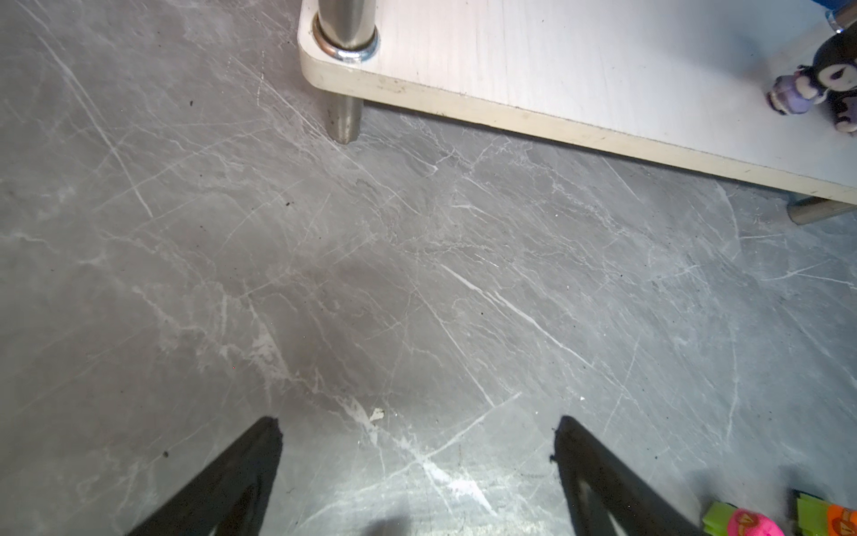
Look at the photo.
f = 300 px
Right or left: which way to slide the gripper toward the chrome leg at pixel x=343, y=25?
left
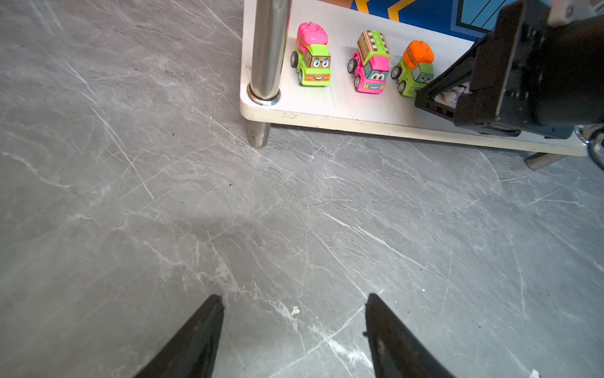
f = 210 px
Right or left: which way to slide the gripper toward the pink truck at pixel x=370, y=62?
right
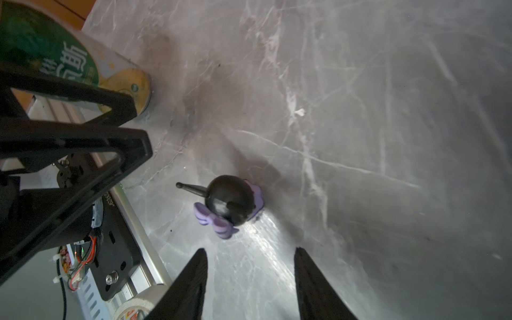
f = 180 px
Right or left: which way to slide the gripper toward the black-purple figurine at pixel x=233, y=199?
left
